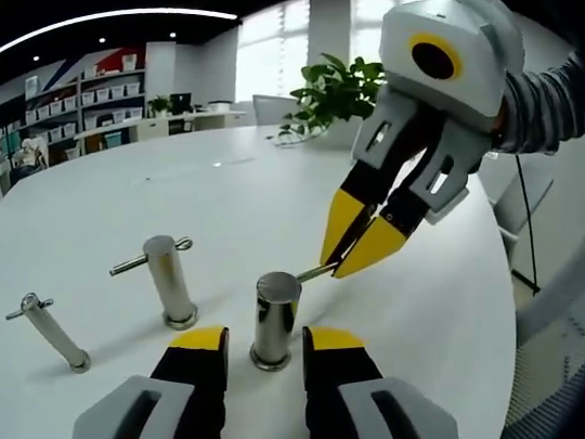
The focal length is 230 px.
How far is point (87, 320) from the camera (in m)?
0.134
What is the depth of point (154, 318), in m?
0.149
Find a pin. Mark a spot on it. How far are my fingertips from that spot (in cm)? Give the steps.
Where the fingertips would meet: pixel (266, 335), depth ≈ 11.6 cm
Pin: pixel (275, 320), depth ≈ 9.6 cm
Ahead = object depth − fingertip depth = 9.6 − 11.6 = -2.0 cm
Right of the fingertips ≈ 0.3 cm
Down from the fingertips ≈ -1.8 cm
Total distance = √(ahead² + right² + down²) = √((-2.0)² + 0.3² + (-1.8)²) = 2.7 cm
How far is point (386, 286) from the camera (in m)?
0.185
